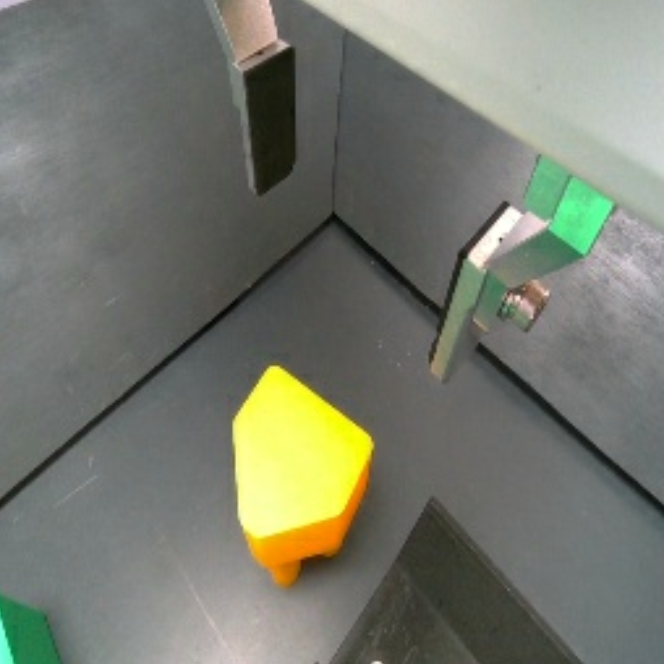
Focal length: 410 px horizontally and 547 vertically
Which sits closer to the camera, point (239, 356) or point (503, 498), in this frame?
point (503, 498)
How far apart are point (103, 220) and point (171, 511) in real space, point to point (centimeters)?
16.7
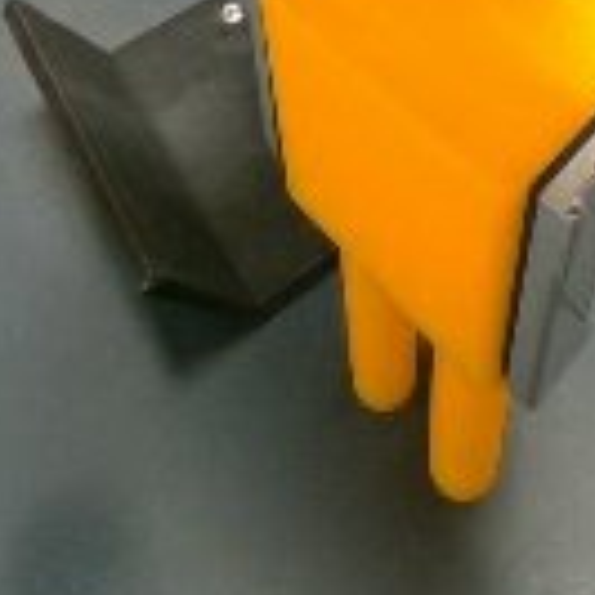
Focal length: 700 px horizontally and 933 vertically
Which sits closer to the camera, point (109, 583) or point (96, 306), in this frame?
point (109, 583)
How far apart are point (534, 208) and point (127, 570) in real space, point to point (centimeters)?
13.3
